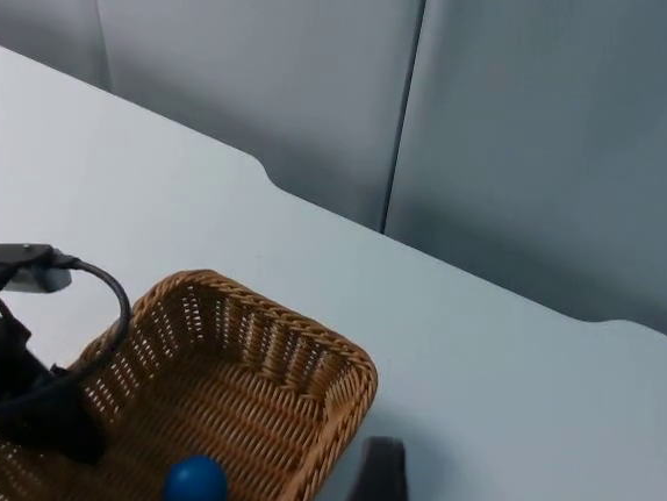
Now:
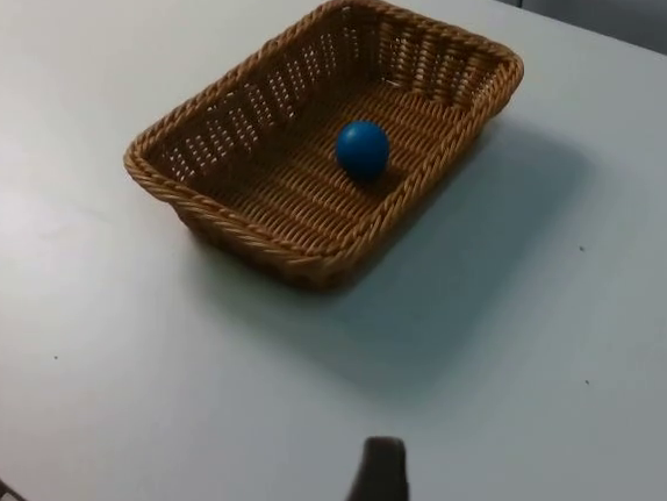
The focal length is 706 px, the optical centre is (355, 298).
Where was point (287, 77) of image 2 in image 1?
[113, 380]
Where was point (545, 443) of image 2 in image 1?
out of view
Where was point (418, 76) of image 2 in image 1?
[268, 359]
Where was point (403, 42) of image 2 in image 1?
[251, 323]
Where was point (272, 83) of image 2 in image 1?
[93, 394]
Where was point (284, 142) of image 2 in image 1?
[109, 459]
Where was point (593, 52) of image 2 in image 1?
[455, 301]
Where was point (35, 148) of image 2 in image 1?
out of view
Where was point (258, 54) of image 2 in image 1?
[76, 365]
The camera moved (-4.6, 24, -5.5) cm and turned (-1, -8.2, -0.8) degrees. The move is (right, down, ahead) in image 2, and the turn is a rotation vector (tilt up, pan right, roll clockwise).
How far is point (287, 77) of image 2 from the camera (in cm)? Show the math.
In image 1: (113, 380)
Lens distortion: small
With the camera's turn undone = (113, 380) rotated by (1, 8.2, 0.8) degrees = (221, 362)
Parallax in y = 362 − 77 = 285 px
Pixels from centre = 362 − 298 = 64 px
Depth = (focal length × move down − pixels from centre × move ahead) ÷ parallax = (706 × 24 − 64 × (-5.5)) ÷ 285 = (16944 − (-352)) ÷ 285 = 17296 ÷ 285 = 60.7 cm
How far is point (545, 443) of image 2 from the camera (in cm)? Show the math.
In image 1: out of view, so can't triangulate
Depth by eye ≈ 43.4 cm
